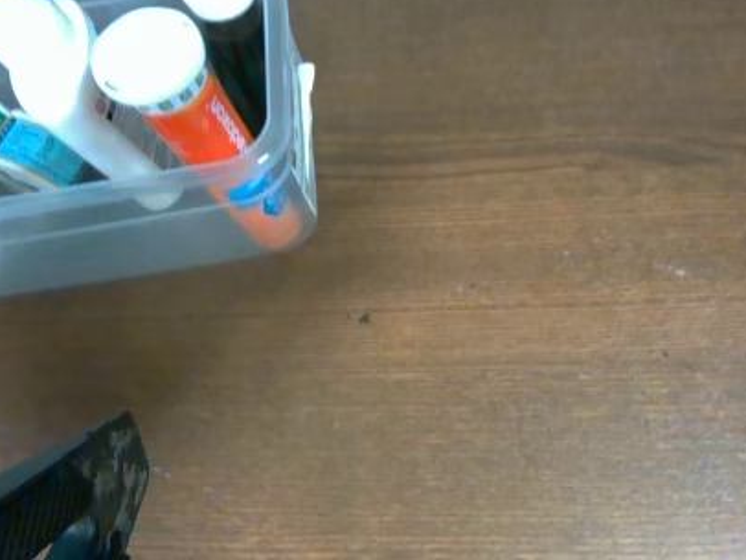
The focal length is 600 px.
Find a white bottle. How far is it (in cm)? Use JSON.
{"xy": [33, 26], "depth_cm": 21.8}
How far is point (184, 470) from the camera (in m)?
0.268
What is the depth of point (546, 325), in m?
0.283
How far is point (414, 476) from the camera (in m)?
0.261
